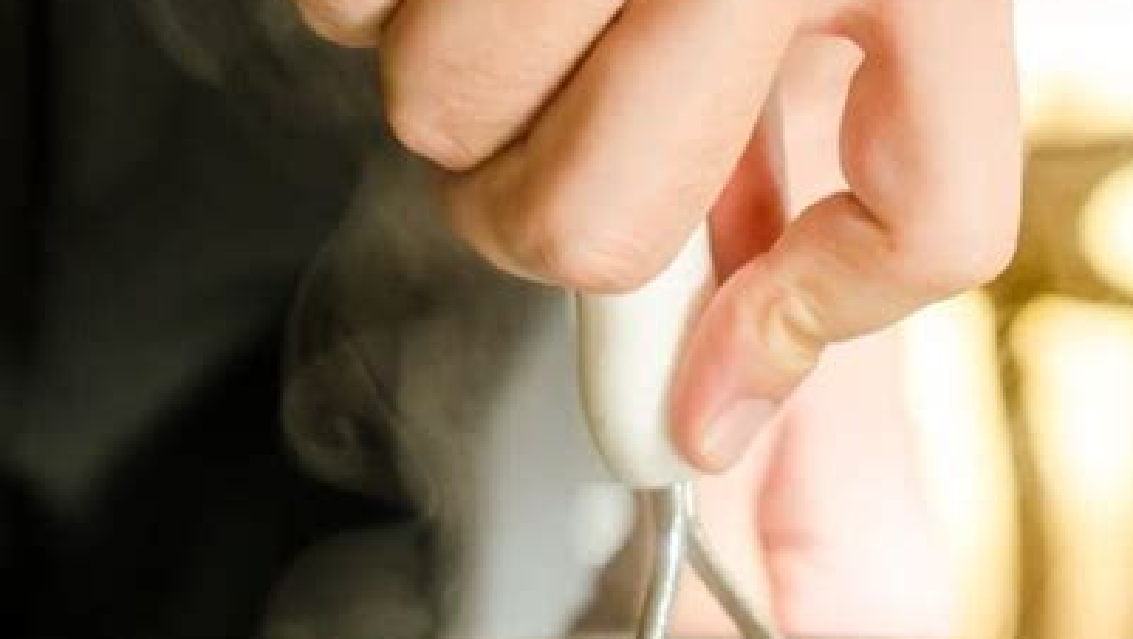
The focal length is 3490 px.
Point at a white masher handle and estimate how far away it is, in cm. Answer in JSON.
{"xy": [639, 366], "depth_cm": 52.6}
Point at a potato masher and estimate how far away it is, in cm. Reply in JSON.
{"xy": [676, 547], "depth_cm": 55.3}
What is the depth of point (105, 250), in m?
0.689
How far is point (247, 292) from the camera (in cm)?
70.6
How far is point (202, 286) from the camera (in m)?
0.700
